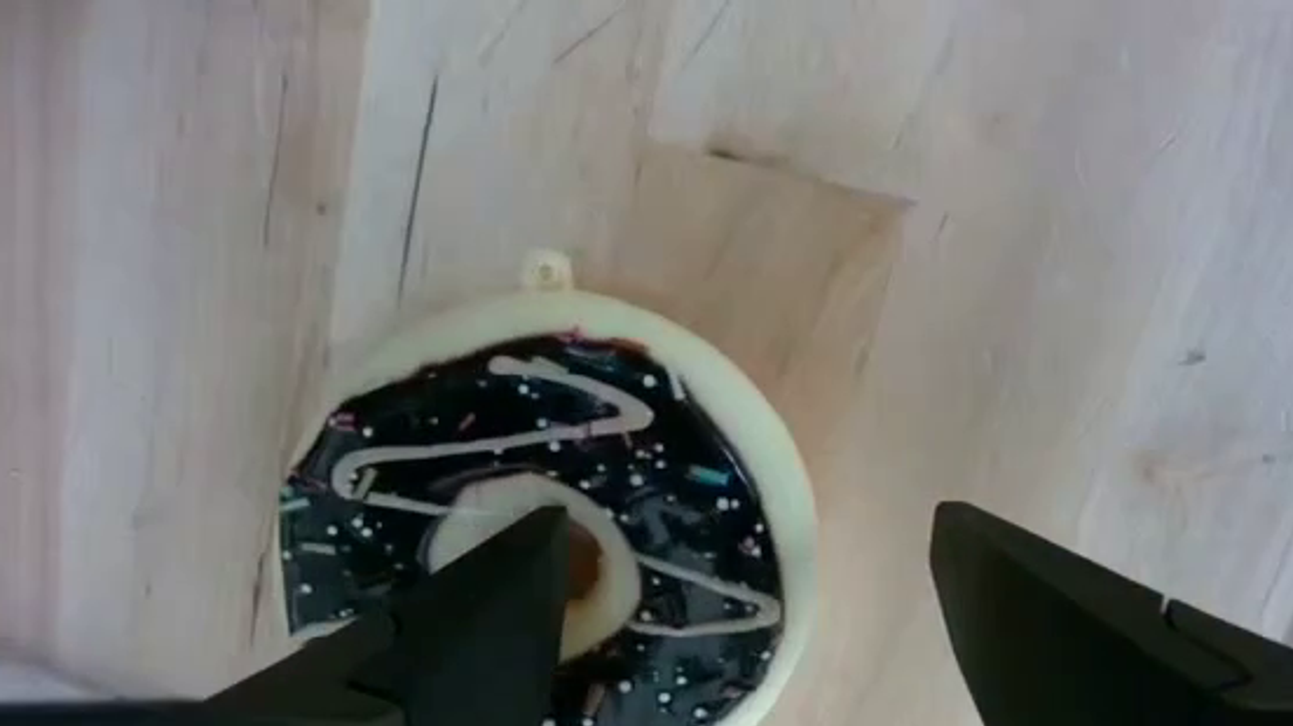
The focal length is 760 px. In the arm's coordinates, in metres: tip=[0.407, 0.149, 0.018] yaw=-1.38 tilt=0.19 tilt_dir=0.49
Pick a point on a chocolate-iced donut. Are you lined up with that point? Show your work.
Chocolate-iced donut: pixel (551, 420)
Where the gripper would land: (772, 545)
Error right in the picture ≈ -0.030 m
Error up in the picture ≈ 0.019 m
Picture right, in the arm's axes = (cos(yaw), sin(yaw)) = (cos(-1.38), sin(-1.38)) = (0.190, -0.982)
Picture up, in the arm's axes = (-sin(yaw), cos(yaw)) = (0.982, 0.190)
Move = error right × picture right + error up × picture up = -0.030 × (0.190, -0.982) + 0.019 × (0.982, 0.190) = (0.013, 0.033) m
New position = tip + move = (0.407, 0.149) + (0.013, 0.033) = (0.420, 0.182) m
Distance to move = √(0.013² + 0.033²) = 0.035 m
Lined up (within 0.02 m)? 0.035 ≥ 0.02, so no
